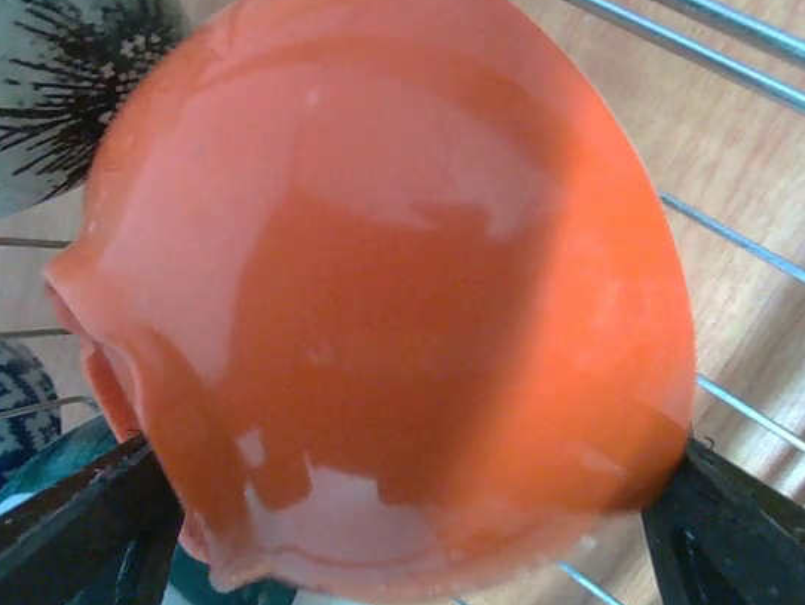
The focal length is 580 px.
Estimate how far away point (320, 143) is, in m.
0.072
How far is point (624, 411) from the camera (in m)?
0.076
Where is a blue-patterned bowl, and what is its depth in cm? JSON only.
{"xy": [58, 6], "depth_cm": 10.7}
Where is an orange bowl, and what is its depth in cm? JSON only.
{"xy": [372, 281], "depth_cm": 7.0}
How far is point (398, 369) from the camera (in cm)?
7.1
